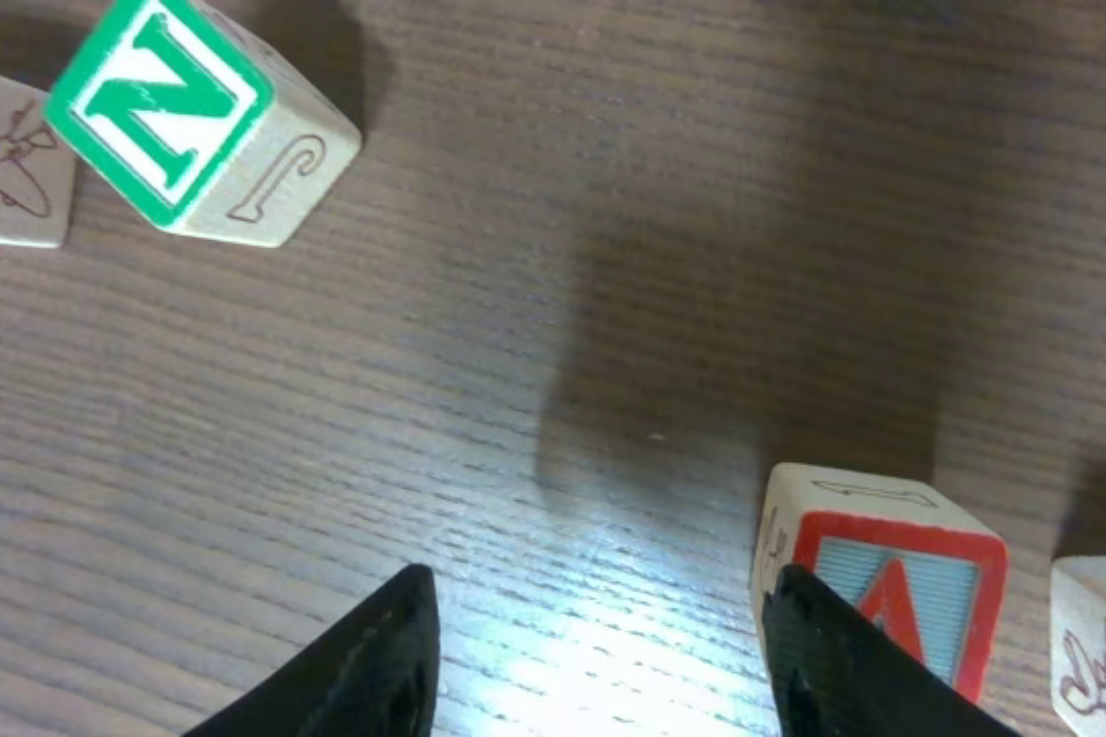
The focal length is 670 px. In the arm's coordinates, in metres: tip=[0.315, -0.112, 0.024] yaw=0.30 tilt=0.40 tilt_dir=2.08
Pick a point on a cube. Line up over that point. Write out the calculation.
Cube: pixel (7, 164)
Spot straight below the gripper: (607, 531)
Error right in the picture ≈ -0.110 m
Error up in the picture ≈ 0.068 m
Picture right, in the arm's axes = (cos(yaw), sin(yaw)) = (cos(0.30), sin(0.30)) = (0.955, 0.296)
Picture up, in the arm's axes = (-sin(yaw), cos(yaw)) = (-0.296, 0.955)
Move = error right × picture right + error up × picture up = -0.110 × (0.955, 0.296) + 0.068 × (-0.296, 0.955) = (-0.125, 0.032) m
Goal = tip + move = (0.315, -0.112) + (-0.125, 0.032) = (0.190, -0.080) m
Length of the move = √((-0.125)² + 0.032²) = 0.129 m
Lined up already (within 0.02 m)? 0.129 ≥ 0.02, so no
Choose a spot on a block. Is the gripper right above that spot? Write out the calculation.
Block: pixel (197, 121)
Spot straight below the gripper: (607, 531)
Error right in the picture ≈ -0.061 m
Error up in the picture ≈ 0.070 m
Picture right, in the arm's axes = (cos(yaw), sin(yaw)) = (cos(0.30), sin(0.30)) = (0.955, 0.296)
Picture up, in the arm's axes = (-sin(yaw), cos(yaw)) = (-0.296, 0.955)
Move = error right × picture right + error up × picture up = -0.061 × (0.955, 0.296) + 0.070 × (-0.296, 0.955) = (-0.079, 0.049) m
Goal = tip + move = (0.315, -0.112) + (-0.079, 0.049) = (0.236, -0.063) m
Length of the move = √((-0.079)² + 0.049²) = 0.093 m
Lined up (within 0.02 m)? 0.093 ≥ 0.02, so no
